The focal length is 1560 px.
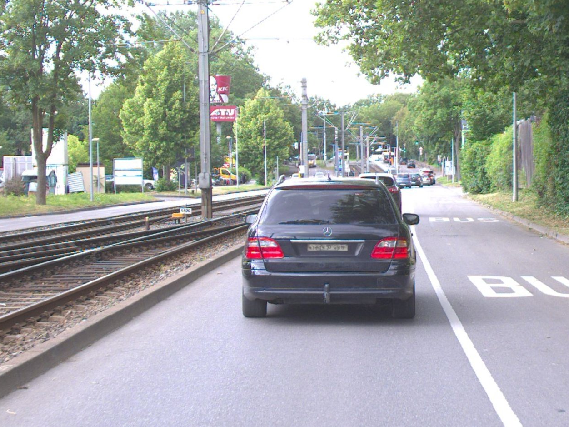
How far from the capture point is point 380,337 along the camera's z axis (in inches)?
571

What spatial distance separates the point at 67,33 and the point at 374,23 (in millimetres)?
33099

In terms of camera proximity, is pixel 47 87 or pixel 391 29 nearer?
pixel 391 29

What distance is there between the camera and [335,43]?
4527 cm

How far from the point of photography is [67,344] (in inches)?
494

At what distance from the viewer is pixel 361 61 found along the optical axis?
47.3 metres

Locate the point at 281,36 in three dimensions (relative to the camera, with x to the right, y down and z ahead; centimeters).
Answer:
(-12, -586, 5199)

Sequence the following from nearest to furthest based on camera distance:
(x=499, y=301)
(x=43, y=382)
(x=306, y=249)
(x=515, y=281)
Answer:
(x=43, y=382)
(x=306, y=249)
(x=499, y=301)
(x=515, y=281)

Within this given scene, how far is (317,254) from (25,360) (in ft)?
13.2

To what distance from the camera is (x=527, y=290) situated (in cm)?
2007

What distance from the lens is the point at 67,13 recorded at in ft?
237

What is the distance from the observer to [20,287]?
20.4 m

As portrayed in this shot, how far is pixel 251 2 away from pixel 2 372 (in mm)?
41652

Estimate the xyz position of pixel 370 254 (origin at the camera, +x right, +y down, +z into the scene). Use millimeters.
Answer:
(810, 388, 14690)

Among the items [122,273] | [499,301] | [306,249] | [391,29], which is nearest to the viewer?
[306,249]

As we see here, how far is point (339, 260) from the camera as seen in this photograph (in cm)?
1475

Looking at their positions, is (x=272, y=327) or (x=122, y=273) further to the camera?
(x=122, y=273)

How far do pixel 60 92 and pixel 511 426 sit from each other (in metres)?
65.0

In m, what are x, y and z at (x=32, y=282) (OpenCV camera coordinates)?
(-3.39, 0.92, 21.09)

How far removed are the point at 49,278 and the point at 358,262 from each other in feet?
28.7

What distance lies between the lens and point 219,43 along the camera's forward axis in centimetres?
5166

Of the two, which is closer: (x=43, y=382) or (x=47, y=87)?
(x=43, y=382)

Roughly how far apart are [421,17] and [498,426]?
95.3 ft
